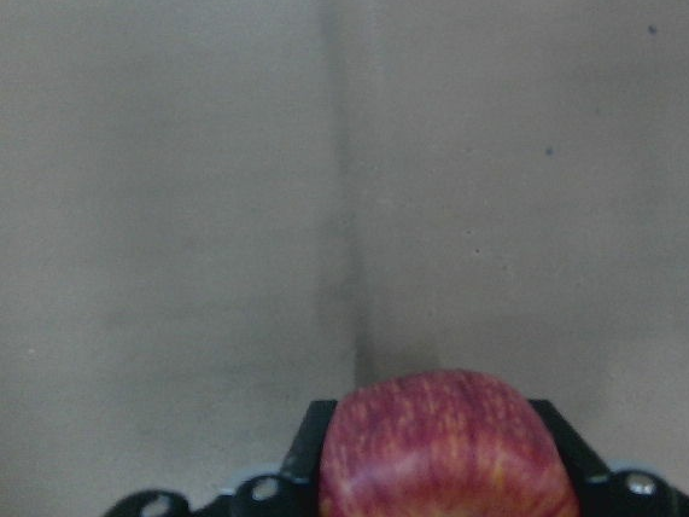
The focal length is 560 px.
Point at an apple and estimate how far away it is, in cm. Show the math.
Pixel: (438, 443)
Opposite edges: (325, 443), (553, 443)
Size in pixels = 553 - 325 = 228 px
Physical size ~ 4.9 cm
Distance from the camera = focal length * physical size / size in pixels = 560 * 4.9 / 228 = 12.0 cm
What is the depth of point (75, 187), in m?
0.18
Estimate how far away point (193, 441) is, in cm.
17.4
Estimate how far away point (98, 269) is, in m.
0.18
